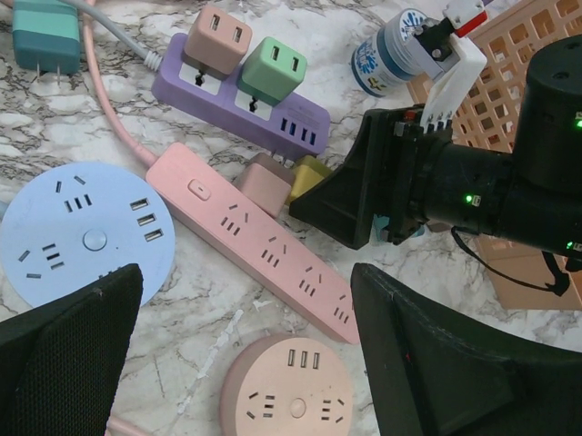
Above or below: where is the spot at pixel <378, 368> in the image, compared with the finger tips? below
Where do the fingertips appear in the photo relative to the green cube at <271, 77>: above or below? below
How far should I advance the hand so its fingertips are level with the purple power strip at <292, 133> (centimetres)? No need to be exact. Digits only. 21
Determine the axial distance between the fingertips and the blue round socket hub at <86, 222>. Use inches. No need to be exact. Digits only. 3
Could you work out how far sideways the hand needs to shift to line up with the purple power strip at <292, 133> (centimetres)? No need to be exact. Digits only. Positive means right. +3
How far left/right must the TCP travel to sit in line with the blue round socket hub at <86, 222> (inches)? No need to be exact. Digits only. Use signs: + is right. -4
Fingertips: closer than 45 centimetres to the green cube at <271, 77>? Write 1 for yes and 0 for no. 1
